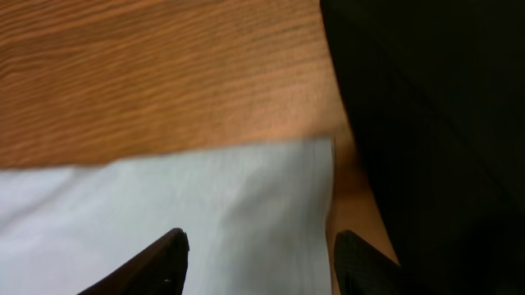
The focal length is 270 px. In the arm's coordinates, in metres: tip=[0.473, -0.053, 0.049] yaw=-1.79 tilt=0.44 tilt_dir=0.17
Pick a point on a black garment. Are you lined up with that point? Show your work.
Black garment: at (429, 53)
Going straight down, the gripper lands at: (276, 209)
Offset right in the picture ~ 0.072 m
Offset up in the picture ~ 0.077 m
Picture right, in the arm's axes = (cos(yaw), sin(yaw)) = (cos(-1.79), sin(-1.79)) = (-0.217, -0.976)
Picture up, in the arm's axes = (-sin(yaw), cos(yaw)) = (0.976, -0.217)
Move = offset right * picture right + offset up * picture up = 0.072 * (-0.217, -0.976) + 0.077 * (0.976, -0.217) = (0.060, -0.087) m
Goal = tip + move = (0.473, -0.053) + (0.060, -0.087) = (0.533, -0.140) m
Distance to move = sqrt(0.060**2 + (-0.087)**2) = 0.106 m
Lined up (within 0.02 m)? 0.106 >= 0.02, so no
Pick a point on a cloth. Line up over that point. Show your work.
Cloth: at (243, 195)
Going straight down, the gripper lands at: (276, 209)
Offset right in the picture ~ -0.018 m
Offset up in the picture ~ 0.006 m
Picture right, in the arm's axes = (cos(yaw), sin(yaw)) = (cos(-1.79), sin(-1.79)) = (-0.217, -0.976)
Picture up, in the arm's axes = (-sin(yaw), cos(yaw)) = (0.976, -0.217)
Move = offset right * picture right + offset up * picture up = -0.018 * (-0.217, -0.976) + 0.006 * (0.976, -0.217) = (0.010, 0.016) m
Goal = tip + move = (0.473, -0.053) + (0.010, 0.016) = (0.483, -0.037) m
Distance to move = sqrt(0.010**2 + 0.016**2) = 0.019 m
Already lined up (within 0.02 m)? 0.019 < 0.02, so yes
